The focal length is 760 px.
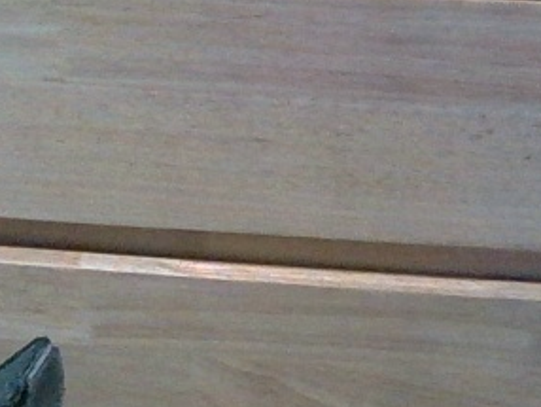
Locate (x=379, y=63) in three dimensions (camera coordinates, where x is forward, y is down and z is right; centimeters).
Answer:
(34.6, -6.4, 5.0)

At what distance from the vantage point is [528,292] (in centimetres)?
40.5

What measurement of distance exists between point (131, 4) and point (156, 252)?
0.144 m

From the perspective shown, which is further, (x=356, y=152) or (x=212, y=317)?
(x=212, y=317)

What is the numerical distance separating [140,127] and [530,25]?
0.190 m

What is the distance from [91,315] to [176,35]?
0.180 m

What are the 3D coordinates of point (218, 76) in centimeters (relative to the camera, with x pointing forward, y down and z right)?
(35.9, -6.0, -2.4)

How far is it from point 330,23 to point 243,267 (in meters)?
0.149

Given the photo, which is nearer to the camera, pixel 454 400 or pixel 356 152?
pixel 356 152

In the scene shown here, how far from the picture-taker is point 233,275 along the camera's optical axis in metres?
0.419

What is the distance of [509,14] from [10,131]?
0.249m

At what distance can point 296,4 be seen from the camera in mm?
337

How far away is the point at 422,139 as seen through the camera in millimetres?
364

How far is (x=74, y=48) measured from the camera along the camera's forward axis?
14.18 inches

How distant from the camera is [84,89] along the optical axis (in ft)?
1.217

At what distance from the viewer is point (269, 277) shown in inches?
16.42

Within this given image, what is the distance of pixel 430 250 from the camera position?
1.321 ft

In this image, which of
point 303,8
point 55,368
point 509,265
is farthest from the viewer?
point 509,265

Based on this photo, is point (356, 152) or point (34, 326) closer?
point (356, 152)

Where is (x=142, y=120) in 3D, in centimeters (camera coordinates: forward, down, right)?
(37.6, -4.1, -6.3)

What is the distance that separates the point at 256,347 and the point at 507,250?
0.153 metres

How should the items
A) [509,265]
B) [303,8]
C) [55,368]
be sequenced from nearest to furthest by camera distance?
1. [55,368]
2. [303,8]
3. [509,265]

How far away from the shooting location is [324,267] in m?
0.421
